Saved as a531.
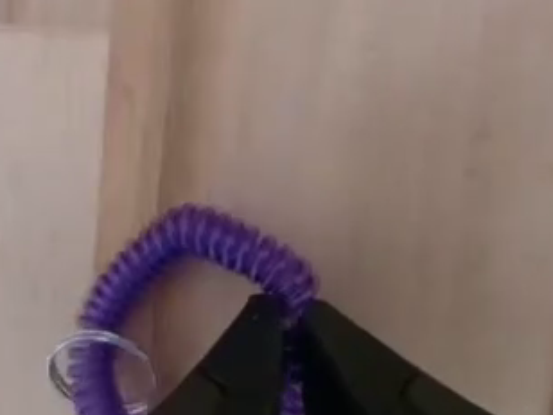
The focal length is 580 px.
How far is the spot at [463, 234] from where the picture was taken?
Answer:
10.9 centimeters
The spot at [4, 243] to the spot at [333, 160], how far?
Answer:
7.4 centimeters
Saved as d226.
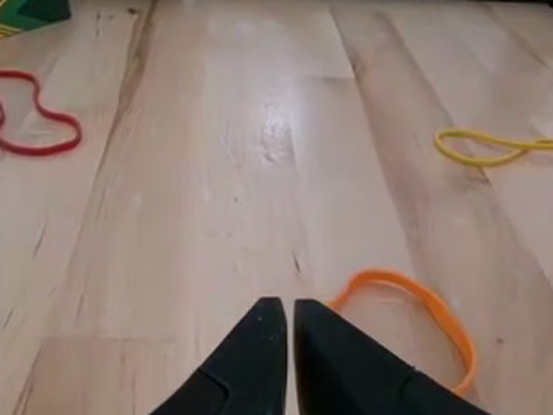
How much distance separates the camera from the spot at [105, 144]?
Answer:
28.4 centimeters
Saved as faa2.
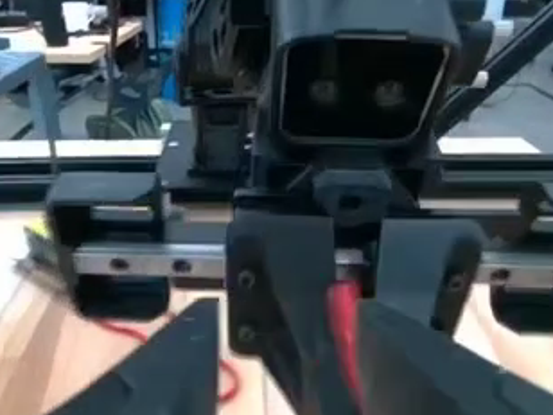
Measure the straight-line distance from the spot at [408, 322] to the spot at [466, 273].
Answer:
8.3 centimeters
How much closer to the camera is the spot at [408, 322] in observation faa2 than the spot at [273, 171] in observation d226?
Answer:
18.3 centimeters
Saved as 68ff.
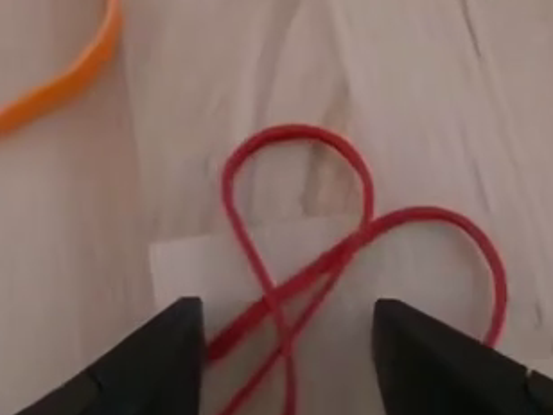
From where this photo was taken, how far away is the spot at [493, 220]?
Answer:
10.9 centimeters
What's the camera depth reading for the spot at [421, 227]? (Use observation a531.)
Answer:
11.1 centimeters
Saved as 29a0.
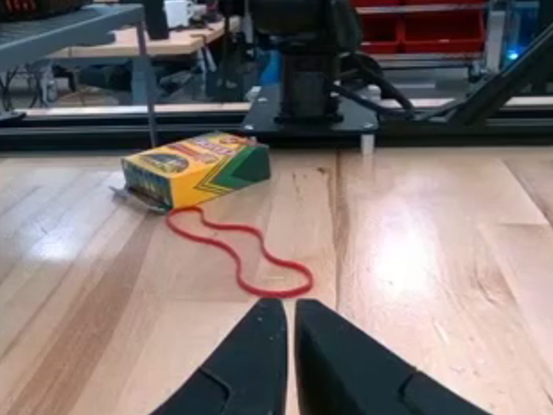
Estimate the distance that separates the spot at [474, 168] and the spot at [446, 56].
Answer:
341.1 centimeters
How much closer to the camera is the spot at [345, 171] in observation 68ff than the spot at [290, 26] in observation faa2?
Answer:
4.6 centimeters
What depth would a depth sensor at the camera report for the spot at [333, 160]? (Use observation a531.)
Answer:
11.2 centimeters
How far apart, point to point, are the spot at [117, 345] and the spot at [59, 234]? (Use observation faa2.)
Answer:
17.8 centimeters
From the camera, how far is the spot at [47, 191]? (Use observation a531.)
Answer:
12.2 centimeters
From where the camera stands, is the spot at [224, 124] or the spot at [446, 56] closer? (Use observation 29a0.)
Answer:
The spot at [224, 124]
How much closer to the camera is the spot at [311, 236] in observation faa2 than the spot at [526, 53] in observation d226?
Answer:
26.0 centimeters
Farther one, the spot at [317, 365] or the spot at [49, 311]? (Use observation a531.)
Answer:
The spot at [49, 311]
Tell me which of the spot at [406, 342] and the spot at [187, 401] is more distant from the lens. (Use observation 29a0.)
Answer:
The spot at [406, 342]
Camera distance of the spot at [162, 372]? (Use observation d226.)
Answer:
18.0 centimeters
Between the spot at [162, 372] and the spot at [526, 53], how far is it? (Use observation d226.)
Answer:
36.1 centimeters
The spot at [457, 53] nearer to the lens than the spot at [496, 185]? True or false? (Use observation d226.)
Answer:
False
